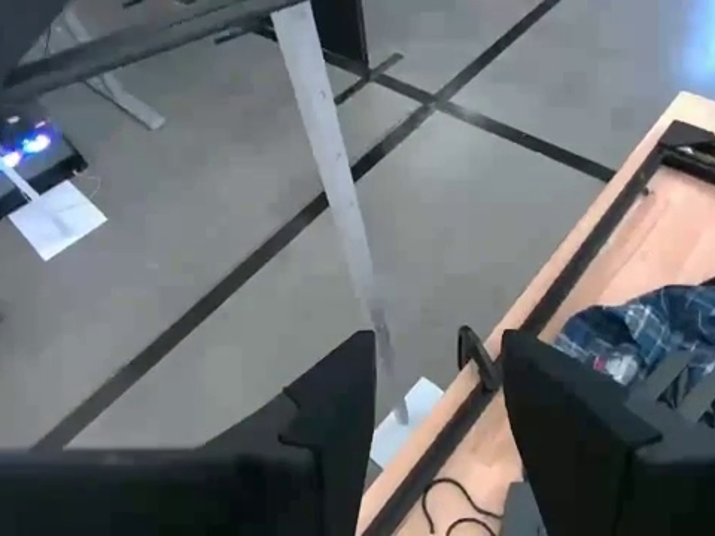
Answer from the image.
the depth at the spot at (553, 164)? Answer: approx. 1.707 m
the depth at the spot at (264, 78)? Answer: approx. 2.295 m
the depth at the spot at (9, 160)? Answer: approx. 1.880 m
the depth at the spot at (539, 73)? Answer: approx. 2.031 m
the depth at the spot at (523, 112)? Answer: approx. 1.898 m
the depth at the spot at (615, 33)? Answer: approx. 2.121 m
